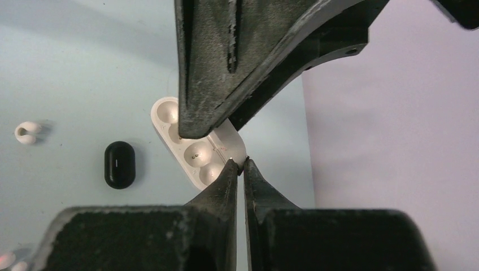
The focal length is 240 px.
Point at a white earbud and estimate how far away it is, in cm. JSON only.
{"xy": [29, 126], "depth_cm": 29.1}
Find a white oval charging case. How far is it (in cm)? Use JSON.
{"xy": [201, 154], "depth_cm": 14.9}
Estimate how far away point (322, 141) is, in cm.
63.6
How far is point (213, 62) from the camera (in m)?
0.104
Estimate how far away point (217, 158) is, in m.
0.148
